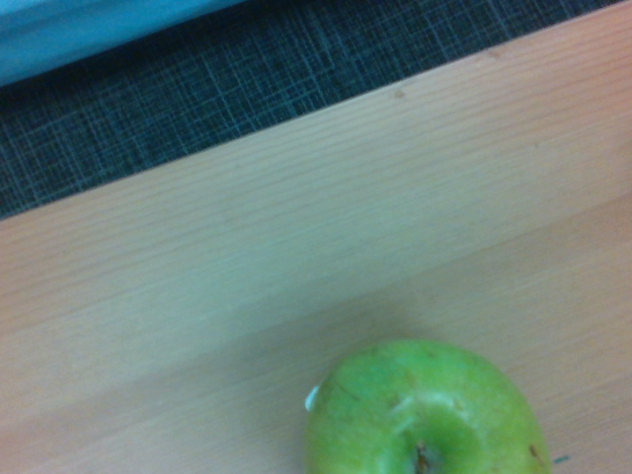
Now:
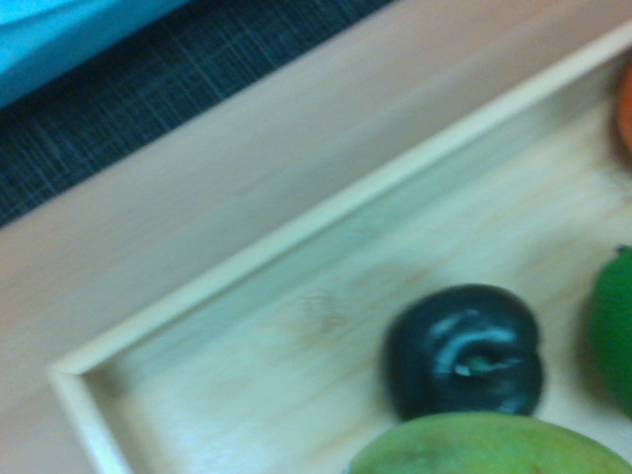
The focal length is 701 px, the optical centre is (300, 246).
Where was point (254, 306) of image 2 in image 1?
out of view
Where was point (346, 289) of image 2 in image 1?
out of view
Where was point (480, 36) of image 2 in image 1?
out of view
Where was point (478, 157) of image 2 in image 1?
out of view
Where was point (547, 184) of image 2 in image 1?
out of view
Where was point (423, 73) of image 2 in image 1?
out of view
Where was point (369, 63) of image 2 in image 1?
out of view
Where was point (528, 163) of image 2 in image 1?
out of view
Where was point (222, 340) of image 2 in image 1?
out of view
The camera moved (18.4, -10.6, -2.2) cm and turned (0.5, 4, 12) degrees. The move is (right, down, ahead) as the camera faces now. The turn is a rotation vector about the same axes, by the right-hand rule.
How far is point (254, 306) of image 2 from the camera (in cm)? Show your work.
Match in image 1: out of view, so can't triangulate
Depth ≈ 30.4 cm
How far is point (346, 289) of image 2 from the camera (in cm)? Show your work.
Match in image 1: out of view, so can't triangulate
Depth ≈ 30.7 cm
